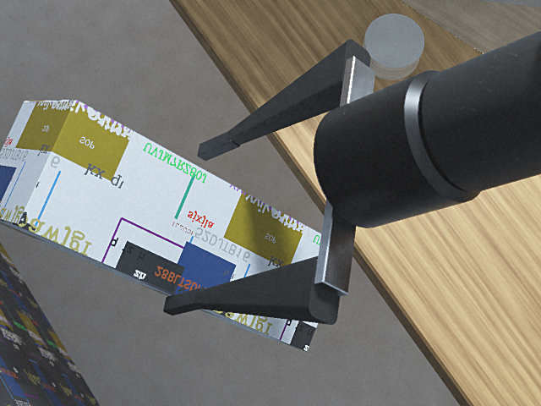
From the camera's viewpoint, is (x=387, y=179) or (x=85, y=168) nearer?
(x=387, y=179)

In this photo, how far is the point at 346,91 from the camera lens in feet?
1.405

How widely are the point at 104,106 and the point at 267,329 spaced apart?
1.016m

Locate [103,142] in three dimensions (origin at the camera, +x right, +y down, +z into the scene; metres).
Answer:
(-0.083, -0.030, 0.446)

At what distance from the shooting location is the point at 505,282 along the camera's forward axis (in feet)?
2.040

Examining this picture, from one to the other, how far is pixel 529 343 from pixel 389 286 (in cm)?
10.2

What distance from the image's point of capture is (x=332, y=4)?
2.236 ft

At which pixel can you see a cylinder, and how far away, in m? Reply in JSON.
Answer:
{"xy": [394, 46], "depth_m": 0.648}

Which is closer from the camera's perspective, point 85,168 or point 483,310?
point 85,168

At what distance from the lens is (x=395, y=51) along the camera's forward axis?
647 mm

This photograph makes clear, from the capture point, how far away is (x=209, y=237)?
0.486 metres

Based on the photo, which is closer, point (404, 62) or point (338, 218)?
point (338, 218)

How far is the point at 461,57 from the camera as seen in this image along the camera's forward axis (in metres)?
0.670

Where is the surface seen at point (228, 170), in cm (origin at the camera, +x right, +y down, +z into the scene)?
(-6.7, -5.2, 143.7)

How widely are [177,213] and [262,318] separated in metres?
0.084

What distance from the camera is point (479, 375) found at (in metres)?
0.604

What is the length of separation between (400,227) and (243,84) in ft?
0.513

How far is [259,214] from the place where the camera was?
50.4cm
